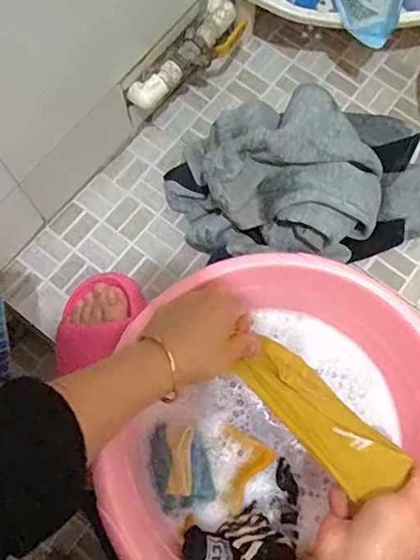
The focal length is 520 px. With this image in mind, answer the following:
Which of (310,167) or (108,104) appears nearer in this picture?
(310,167)

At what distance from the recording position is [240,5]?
64.7 centimetres

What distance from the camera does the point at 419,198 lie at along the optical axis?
601 mm

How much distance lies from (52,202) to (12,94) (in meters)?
0.17

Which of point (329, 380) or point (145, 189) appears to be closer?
point (329, 380)

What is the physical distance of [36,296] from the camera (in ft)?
2.08

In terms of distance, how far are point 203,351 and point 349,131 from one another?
270 millimetres

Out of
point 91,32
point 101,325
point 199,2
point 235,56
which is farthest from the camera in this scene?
point 235,56

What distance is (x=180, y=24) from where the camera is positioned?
61.4 centimetres

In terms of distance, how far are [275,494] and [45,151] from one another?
44.0cm

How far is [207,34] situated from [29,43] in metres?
0.24

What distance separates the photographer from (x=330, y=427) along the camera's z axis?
0.45 m

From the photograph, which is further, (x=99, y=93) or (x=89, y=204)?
(x=89, y=204)

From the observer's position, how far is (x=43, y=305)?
0.63m

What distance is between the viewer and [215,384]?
1.913ft

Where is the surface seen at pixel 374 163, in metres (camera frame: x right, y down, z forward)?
(0.174, -0.123, 0.546)

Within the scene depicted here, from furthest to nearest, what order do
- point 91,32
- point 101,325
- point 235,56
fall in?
point 235,56 → point 101,325 → point 91,32

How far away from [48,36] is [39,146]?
122 mm

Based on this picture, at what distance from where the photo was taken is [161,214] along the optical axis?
2.180 ft

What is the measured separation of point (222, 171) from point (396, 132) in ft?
0.72

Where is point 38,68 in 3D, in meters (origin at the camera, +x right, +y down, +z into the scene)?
(-0.160, -0.197, 0.487)

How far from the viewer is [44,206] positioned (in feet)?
2.08

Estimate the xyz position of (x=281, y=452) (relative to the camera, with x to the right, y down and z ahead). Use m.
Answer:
(0.078, 0.187, 0.563)
